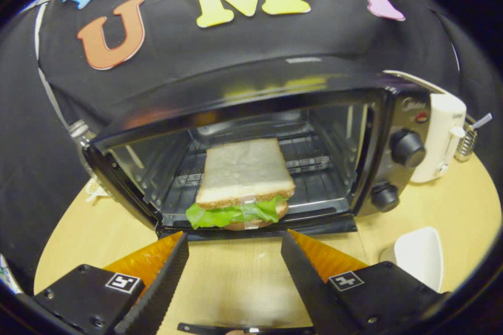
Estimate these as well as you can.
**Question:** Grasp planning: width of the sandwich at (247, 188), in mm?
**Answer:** About 111 mm

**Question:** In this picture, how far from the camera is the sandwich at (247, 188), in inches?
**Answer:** About 8.4 in

